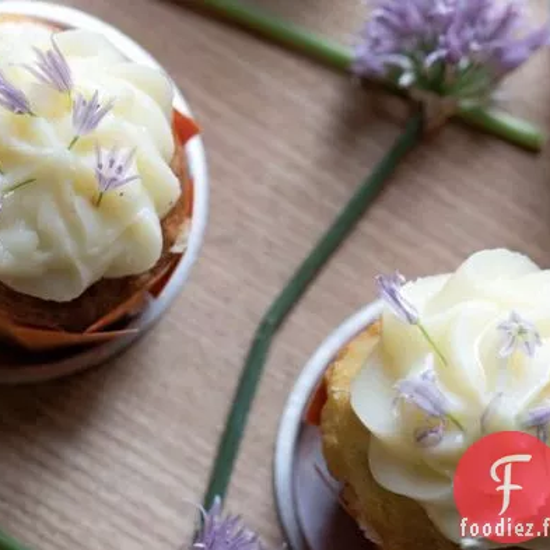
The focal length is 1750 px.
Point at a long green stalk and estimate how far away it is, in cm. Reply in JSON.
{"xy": [290, 301], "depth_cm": 35.8}
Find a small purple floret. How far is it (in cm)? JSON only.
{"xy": [112, 170], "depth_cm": 31.0}
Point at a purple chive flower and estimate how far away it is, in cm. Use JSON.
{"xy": [403, 307], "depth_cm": 30.6}
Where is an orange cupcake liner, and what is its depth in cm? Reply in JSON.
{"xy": [53, 336], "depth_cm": 33.6}
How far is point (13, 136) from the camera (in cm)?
31.1
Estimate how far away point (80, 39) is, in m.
0.328
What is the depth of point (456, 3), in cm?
35.8
